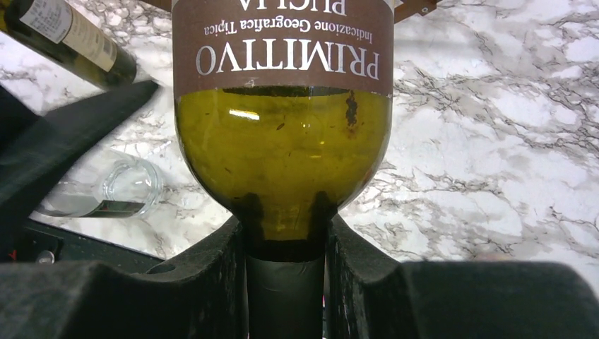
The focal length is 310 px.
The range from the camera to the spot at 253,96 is 76 millimeters.
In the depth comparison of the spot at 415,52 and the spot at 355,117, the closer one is the spot at 355,117.
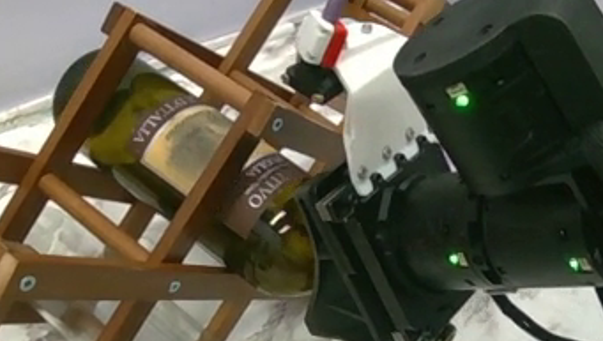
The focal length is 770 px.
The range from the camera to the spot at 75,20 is 754 millimeters.
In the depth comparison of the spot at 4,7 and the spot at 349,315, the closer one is the spot at 349,315.
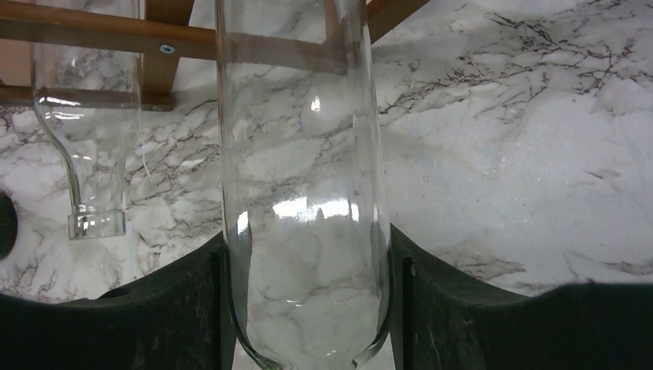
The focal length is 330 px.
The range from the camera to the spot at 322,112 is 116 millimeters.
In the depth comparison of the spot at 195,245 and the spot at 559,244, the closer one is the spot at 559,244.
